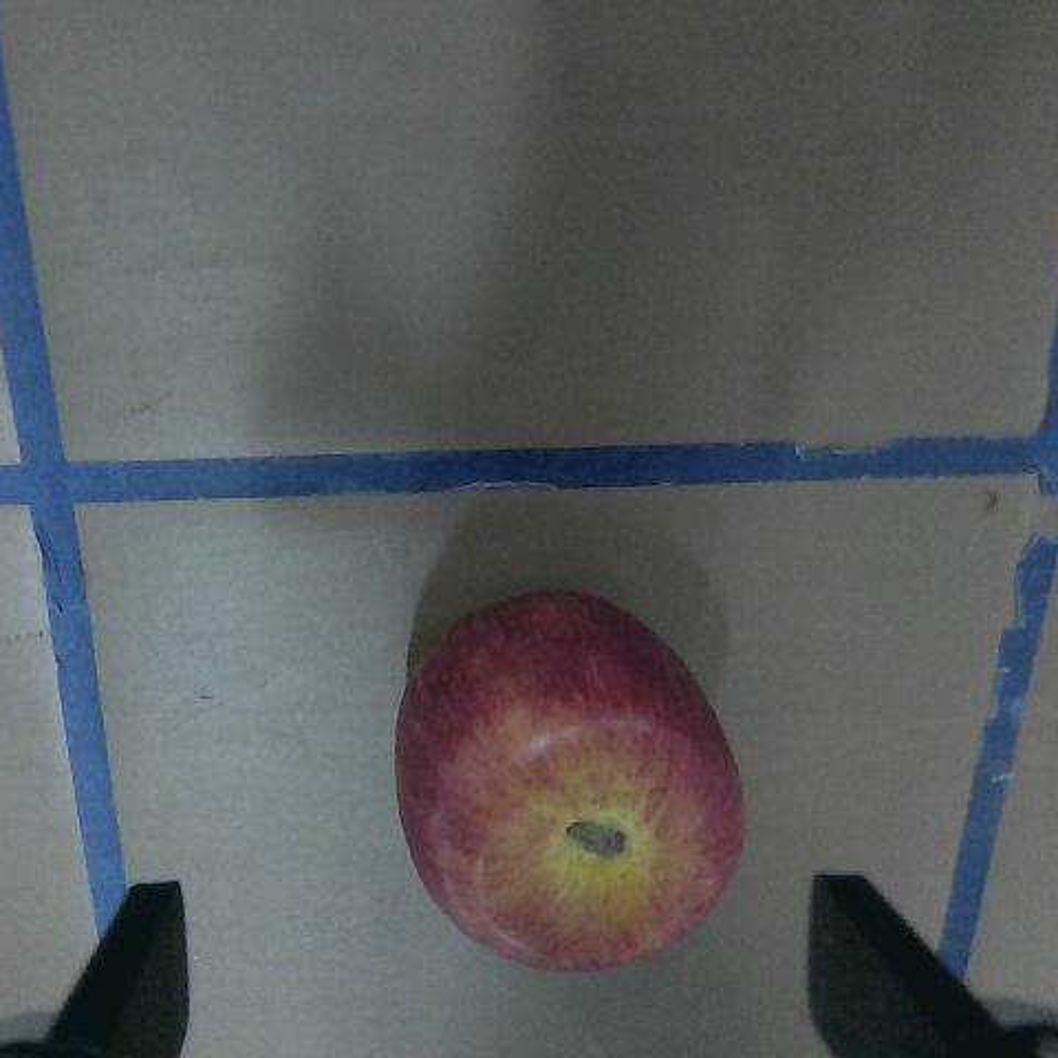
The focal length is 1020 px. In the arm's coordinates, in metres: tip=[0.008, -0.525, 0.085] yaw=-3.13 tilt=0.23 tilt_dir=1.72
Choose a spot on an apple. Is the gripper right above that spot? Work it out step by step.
Apple: at (569, 794)
Spot straight below the gripper: (468, 749)
Offset right in the image ≈ 0.020 m
Offset up in the image ≈ -0.007 m
Image right, in the arm's axes = (cos(yaw), sin(yaw)) = (cos(-3.13), sin(-3.13)) = (-1.000, -0.012)
Image up, in the arm's axes = (-sin(yaw), cos(yaw)) = (0.012, -1.000)
Move = offset right * image right + offset up * image up = 0.020 * (-1.000, -0.012) + (-0.007) * (0.012, -1.000) = (-0.020, 0.007) m
Goal = tip + move = (0.008, -0.525) + (-0.020, 0.007) = (-0.012, -0.518) m
Distance to move = sqrt((-0.020)^2 + 0.007^2) = 0.021 m
Lined up (within 0.02 m)? 0.021 >= 0.02, so no
